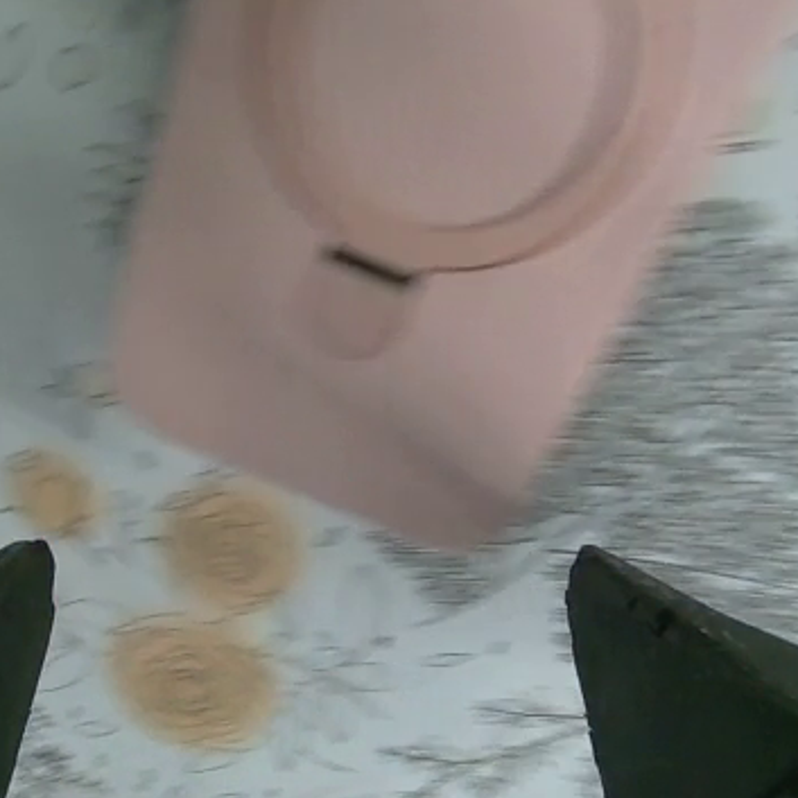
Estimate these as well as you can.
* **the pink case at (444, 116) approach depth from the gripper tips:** 3.7 centimetres
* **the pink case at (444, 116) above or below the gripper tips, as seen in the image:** Above
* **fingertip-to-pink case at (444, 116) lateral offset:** Right 2.0 centimetres
